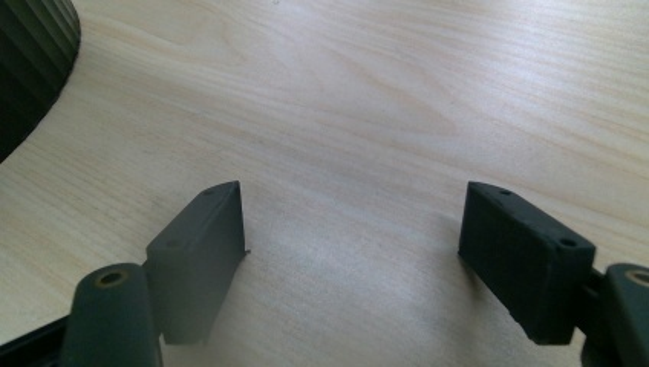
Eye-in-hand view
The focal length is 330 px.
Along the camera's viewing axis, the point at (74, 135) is 14 cm out.
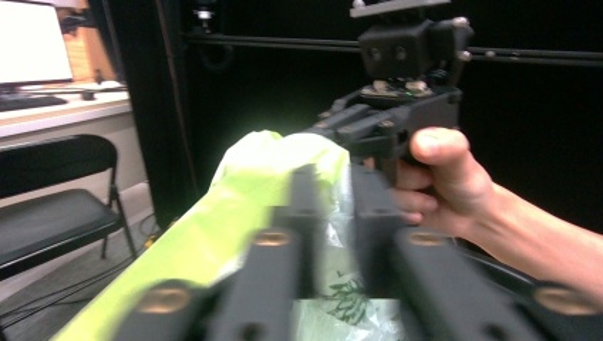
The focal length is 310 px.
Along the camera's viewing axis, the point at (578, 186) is 102 cm out.
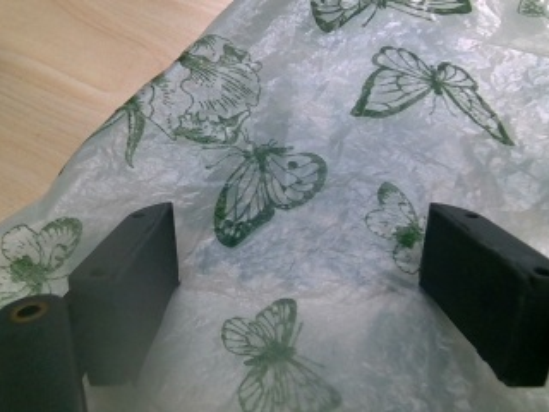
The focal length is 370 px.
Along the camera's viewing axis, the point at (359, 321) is 10 cm out.
